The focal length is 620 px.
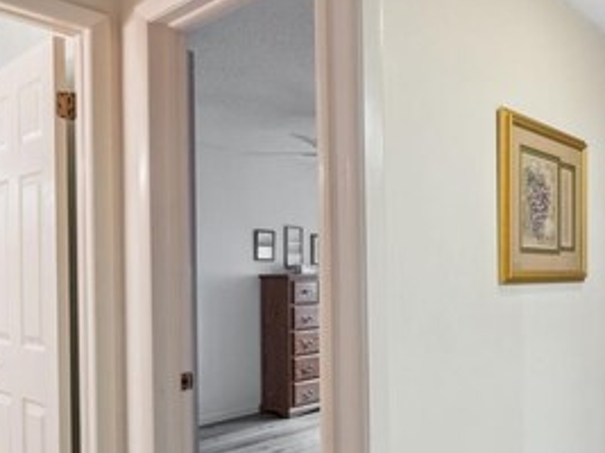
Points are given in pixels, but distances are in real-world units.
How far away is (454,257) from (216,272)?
4410 millimetres

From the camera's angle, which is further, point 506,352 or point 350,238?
point 506,352

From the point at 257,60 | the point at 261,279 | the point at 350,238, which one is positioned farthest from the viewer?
the point at 261,279

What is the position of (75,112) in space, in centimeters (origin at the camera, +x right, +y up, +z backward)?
(-67, 35, -225)

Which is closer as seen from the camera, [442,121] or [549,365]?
[442,121]

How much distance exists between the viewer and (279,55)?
3.51 m

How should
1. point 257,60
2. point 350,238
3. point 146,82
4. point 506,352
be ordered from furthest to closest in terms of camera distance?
point 257,60 → point 146,82 → point 506,352 → point 350,238

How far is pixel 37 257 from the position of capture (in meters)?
2.36

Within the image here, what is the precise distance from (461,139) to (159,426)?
1.27 m

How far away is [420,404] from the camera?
135cm

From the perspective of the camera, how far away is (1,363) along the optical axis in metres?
2.57

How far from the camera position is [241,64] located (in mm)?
3735

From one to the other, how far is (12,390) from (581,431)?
2.00 m

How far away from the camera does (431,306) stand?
1.39 m

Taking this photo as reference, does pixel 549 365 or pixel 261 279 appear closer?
pixel 549 365

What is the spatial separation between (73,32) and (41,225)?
63cm

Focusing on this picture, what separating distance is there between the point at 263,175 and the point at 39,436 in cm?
399

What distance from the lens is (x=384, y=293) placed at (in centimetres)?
128

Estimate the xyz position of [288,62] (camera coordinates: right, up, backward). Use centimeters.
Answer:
(-3, 89, -361)

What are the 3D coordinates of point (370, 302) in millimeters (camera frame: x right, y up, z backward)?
(145, -156, -1259)

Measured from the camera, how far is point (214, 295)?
18.7ft

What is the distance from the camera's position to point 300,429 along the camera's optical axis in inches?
202

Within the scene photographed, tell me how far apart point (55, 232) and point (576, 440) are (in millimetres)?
1813
